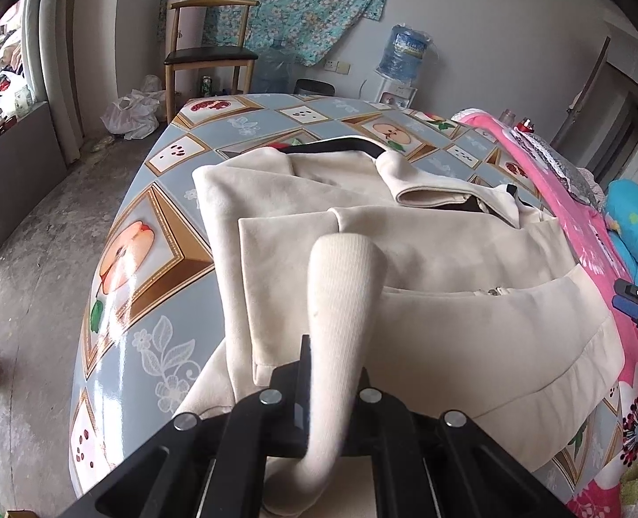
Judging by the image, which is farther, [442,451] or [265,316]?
[265,316]

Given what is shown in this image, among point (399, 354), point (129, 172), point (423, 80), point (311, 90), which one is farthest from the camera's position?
point (423, 80)

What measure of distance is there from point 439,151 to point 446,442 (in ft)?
1.499

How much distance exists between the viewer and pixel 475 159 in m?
0.429

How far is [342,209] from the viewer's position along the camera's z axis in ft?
0.652

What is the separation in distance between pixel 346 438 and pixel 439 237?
0.208 m

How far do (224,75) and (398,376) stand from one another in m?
1.867

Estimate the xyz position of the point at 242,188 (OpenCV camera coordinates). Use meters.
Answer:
(-0.060, -0.057, 0.206)

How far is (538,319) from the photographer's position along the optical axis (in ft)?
0.559

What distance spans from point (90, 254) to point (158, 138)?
2.401ft

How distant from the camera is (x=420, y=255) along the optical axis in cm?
21.7

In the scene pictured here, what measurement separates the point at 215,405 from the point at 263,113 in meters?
0.374

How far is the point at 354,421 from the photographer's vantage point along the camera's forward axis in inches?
2.95

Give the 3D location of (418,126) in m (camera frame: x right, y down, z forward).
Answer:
(0.197, -0.266, 0.469)

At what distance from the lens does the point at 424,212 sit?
23.7cm

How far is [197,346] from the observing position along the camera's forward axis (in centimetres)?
13.9

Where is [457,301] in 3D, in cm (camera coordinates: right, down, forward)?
(9.4, 2.7, 16.5)

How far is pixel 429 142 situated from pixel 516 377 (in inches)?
16.20

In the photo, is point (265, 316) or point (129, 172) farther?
point (129, 172)

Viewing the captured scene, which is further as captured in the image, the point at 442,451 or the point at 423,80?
the point at 423,80

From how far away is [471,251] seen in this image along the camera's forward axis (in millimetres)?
237

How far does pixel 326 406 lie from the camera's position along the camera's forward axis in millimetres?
72

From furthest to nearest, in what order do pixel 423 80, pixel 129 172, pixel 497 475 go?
pixel 423 80 → pixel 129 172 → pixel 497 475
